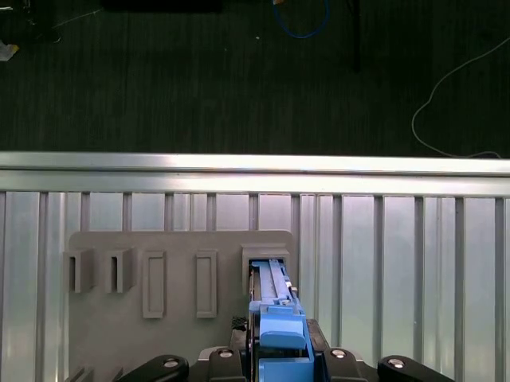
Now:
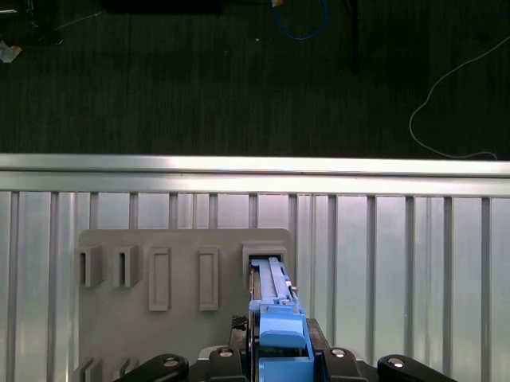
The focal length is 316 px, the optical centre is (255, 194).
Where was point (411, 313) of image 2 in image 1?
[420, 320]
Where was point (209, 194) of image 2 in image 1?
[207, 194]
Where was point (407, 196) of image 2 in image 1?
[416, 197]
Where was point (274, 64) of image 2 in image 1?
[275, 63]
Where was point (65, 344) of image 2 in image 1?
[55, 352]
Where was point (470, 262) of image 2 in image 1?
[483, 266]
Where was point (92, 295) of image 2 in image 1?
[83, 301]
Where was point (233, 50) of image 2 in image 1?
[233, 48]
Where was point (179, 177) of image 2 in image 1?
[176, 177]
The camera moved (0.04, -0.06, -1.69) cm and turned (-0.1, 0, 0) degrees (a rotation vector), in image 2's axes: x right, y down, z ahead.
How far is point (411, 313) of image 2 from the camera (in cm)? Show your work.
Same point in image 1: (420, 320)
Lens distortion: small
Without the rotation = (420, 320) rotated by (0.1, 0, 0) degrees = (420, 319)
Parallax in x = 420 - 411 = 9 px, too small to triangulate
Depth ≈ 31.8 cm
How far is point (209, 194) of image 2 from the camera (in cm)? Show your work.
Same point in image 1: (207, 194)
Lens distortion: small
Without the rotation = (207, 194) rotated by (0.1, 0, 0) degrees = (207, 193)
Parallax in x = 207 - 209 = -2 px, too small to triangulate
Depth ≈ 31.5 cm
